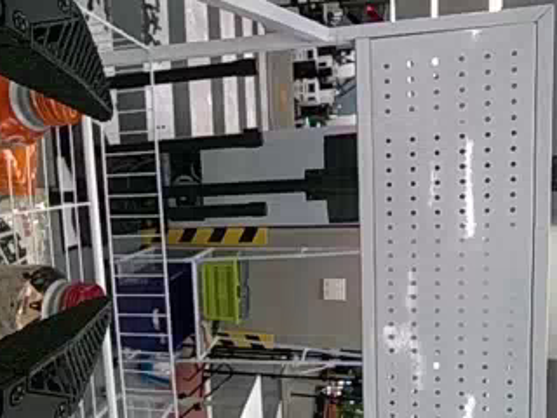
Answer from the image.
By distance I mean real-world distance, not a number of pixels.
Let me check the distance from the spot at <155, 330> to the spot at <444, 343>. Reply in plain English.
Approximately 1.57 m.
How much farther from the camera is the spot at <296, 279> than the spot at <336, 192>? Reply in plain English.
0.82 m farther.
I'd like to know the distance between the spot at <336, 192> and the spot at <150, 244>. Reply in plain English.
1.33 m
Which is farther out, the spot at <150, 244> or the spot at <444, 343>? Reply in plain English.
The spot at <150, 244> sits farther back.
How far does the camera sit from the spot at <155, 330>? Reply in plain English.
It's about 1.74 m away.
For this image, is the camera closer to the spot at <416, 154> or not, when compared with the spot at <126, 267>?
yep
Distance between the spot at <416, 154> and the spot at <126, 267> please
Reply in plain English.
~1.84 m
